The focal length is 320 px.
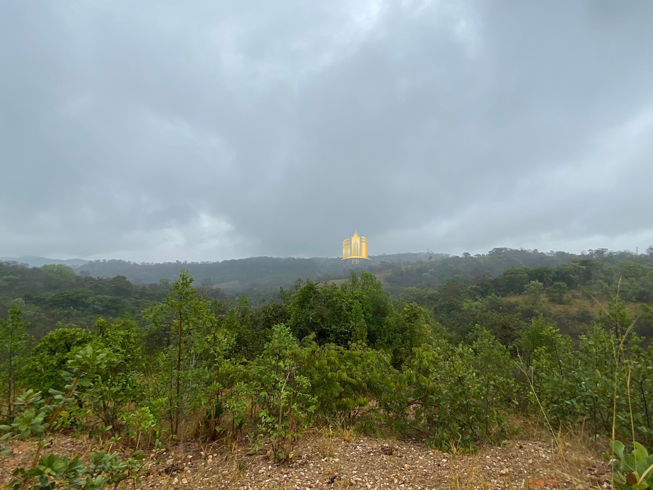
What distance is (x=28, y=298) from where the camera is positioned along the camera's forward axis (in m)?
46.0

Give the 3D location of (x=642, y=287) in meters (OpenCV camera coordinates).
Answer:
(38.83, 5.29, 35.91)

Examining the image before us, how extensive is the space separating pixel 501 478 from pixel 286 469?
2.18 m

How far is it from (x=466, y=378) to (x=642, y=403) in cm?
179

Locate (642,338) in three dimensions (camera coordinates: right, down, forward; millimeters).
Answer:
(3507, 1043, 3237)

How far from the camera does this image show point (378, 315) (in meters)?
12.3

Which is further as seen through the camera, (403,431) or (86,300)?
(86,300)

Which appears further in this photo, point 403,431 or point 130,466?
point 403,431

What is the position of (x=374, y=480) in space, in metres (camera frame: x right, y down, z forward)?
(0.50, 2.37, 3.20)

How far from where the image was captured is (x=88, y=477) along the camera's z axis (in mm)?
1671

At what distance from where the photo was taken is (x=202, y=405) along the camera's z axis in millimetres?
4267

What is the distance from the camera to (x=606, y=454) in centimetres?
250

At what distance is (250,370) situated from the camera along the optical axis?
169 inches

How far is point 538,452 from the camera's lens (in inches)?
136

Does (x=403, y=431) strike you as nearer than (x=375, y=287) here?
Yes

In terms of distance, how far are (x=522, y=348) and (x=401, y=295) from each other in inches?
240

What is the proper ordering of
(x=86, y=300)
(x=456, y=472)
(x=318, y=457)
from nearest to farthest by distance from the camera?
1. (x=456, y=472)
2. (x=318, y=457)
3. (x=86, y=300)

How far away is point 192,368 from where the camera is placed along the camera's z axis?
4.29 metres

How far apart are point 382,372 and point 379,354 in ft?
2.00

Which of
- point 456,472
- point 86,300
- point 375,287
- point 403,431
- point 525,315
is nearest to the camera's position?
point 456,472

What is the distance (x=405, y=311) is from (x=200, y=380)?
316 inches

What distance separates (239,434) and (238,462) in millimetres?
818

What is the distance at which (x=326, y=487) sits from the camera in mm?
3144
